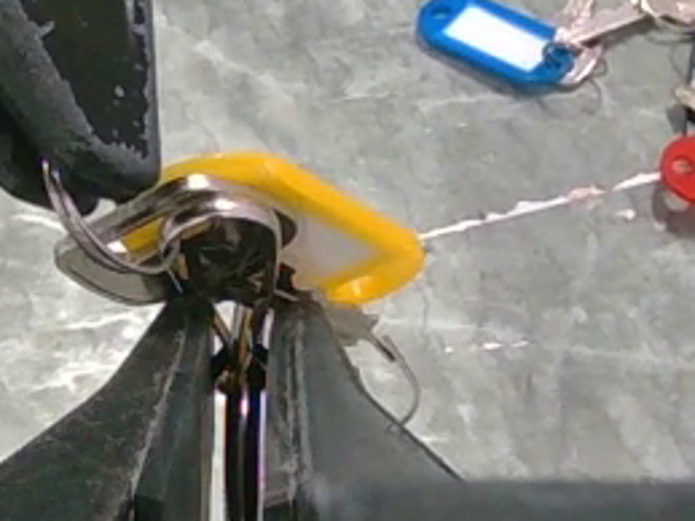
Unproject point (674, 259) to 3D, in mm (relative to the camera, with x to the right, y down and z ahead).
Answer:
(81, -1, 292)

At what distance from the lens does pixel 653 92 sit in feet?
1.043

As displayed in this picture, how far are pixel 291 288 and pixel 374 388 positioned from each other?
14.6cm

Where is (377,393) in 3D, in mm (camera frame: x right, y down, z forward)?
(7, 32, 287)

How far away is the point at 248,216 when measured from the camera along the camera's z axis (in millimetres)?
136

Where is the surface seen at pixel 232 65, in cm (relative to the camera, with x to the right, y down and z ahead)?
(-3.5, -5.9, 34.9)

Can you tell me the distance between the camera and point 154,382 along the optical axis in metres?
0.113

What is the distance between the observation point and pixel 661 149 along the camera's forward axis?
0.309 m

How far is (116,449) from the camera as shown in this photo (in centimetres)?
9.5

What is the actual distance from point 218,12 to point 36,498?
0.293 meters

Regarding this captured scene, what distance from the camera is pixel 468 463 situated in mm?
274

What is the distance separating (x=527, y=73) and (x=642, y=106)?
3.2 centimetres

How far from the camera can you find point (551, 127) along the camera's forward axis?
318 mm

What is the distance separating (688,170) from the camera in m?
0.296

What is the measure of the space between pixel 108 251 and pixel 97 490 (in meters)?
0.044

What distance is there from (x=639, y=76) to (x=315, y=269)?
202mm

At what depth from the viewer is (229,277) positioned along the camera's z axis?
0.139m

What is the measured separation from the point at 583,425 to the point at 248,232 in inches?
6.23

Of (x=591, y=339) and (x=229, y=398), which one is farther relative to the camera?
(x=591, y=339)
